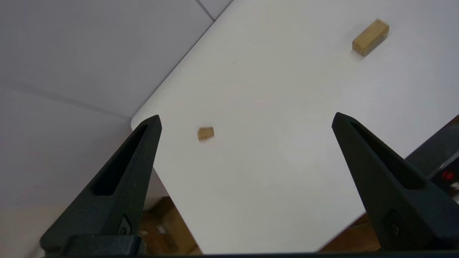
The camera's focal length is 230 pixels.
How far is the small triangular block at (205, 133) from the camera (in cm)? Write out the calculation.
Physical span: about 4.6 cm
Edge pixels: (197, 134), (214, 133)
Span in pixels = sqrt((214 - 197)^2 + (134 - 133)^2) = 17 px
Distance from the camera = focal length * physical span / span in pixels = 230 * 4.6 / 17 = 62.2 cm
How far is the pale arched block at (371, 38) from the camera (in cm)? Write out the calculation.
Physical span: about 4.2 cm
Edge pixels: (364, 30), (378, 45)
Span in pixels = sqrt((378 - 364)^2 + (45 - 30)^2) = 21 px
Distance from the camera = focal length * physical span / span in pixels = 230 * 4.2 / 21 = 46.0 cm
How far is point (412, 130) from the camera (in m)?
0.414
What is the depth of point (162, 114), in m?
0.692
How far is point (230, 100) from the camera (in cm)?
59.5
